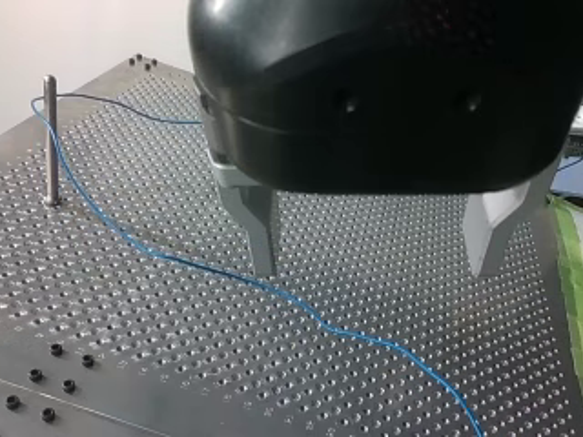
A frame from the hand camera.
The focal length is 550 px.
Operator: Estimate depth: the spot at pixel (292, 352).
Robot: Its depth is about 0.569 m.
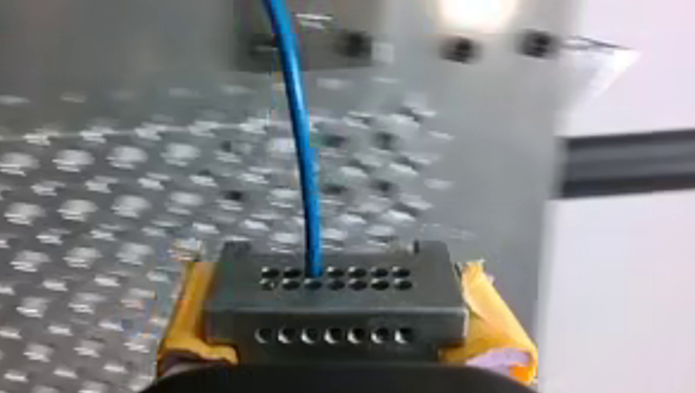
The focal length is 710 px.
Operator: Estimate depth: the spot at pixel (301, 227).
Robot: Its depth is about 0.292 m.
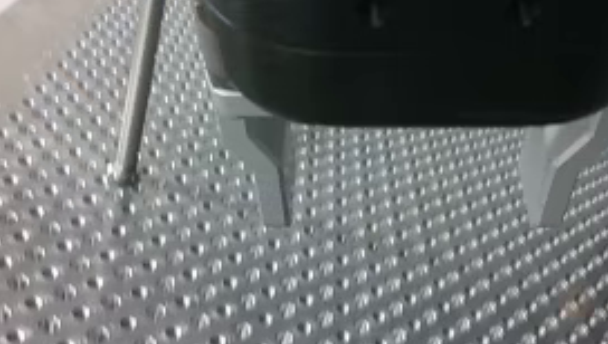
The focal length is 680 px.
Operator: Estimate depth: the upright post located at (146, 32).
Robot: Its depth is about 0.350 m.
